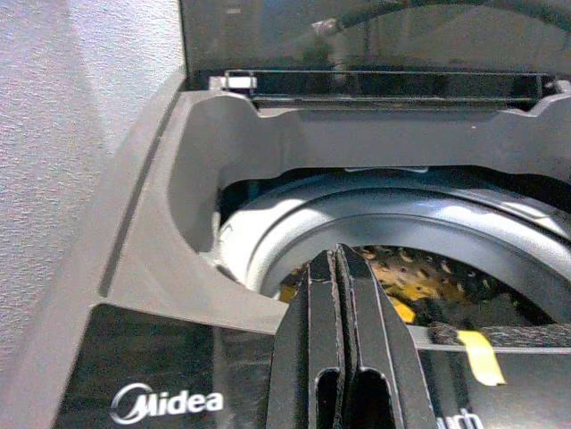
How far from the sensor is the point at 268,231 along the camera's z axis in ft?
1.306

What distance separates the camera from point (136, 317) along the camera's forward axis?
0.409ft

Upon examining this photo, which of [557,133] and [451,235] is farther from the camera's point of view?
[451,235]

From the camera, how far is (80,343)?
115 mm

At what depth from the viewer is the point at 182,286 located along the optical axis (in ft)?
0.461

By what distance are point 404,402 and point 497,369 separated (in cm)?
7.6

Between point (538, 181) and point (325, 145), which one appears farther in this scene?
point (538, 181)

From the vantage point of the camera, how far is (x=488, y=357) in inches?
4.71

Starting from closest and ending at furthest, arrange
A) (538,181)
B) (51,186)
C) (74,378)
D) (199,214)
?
1. (74,378)
2. (199,214)
3. (51,186)
4. (538,181)

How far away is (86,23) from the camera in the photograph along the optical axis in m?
0.448

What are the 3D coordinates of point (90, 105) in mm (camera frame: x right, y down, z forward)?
(-259, -142, 474)

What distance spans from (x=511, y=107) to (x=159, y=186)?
36.6cm

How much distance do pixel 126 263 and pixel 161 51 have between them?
42.2cm

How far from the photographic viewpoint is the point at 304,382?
65 millimetres

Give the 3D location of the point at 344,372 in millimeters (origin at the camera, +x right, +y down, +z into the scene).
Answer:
(11, 30, 68)

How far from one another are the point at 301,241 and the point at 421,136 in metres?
0.185

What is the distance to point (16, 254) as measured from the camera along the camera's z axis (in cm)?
31.4

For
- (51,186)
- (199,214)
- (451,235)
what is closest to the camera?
(199,214)

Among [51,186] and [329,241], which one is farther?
[329,241]

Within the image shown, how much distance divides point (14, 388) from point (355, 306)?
0.336 ft

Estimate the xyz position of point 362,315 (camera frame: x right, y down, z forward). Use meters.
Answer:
(0.015, 0.021, 0.075)

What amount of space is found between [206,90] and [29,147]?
176 mm

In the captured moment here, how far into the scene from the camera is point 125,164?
21.1 cm
